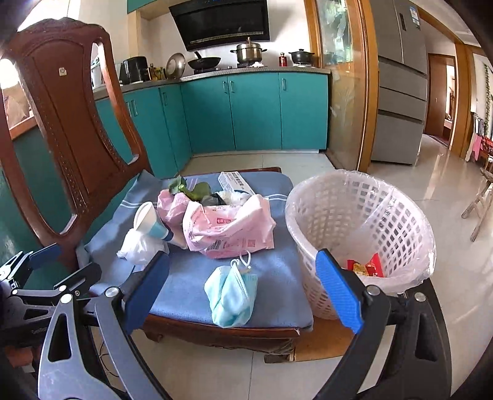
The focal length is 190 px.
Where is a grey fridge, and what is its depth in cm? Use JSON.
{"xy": [391, 127], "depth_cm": 120.0}
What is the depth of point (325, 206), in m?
0.407
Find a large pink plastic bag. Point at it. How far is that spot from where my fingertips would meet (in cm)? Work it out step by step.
Where the fingertips would meet: at (245, 251), depth ≈ 12.9 cm
Large pink plastic bag: at (216, 231), depth ≈ 25.6 cm
Ahead = object depth − fingertip depth = 25.6 − 12.9 = 12.7 cm
Right of the fingertips ≈ -3.9 cm
Down from the fingertips ≈ 0.7 cm
Total distance = √(ahead² + right² + down²) = √(12.7² + (-3.9)² + 0.7²) = 13.3 cm
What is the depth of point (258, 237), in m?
0.278
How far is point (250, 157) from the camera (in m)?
1.658
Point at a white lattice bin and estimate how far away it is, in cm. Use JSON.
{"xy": [353, 214], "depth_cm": 40.4}
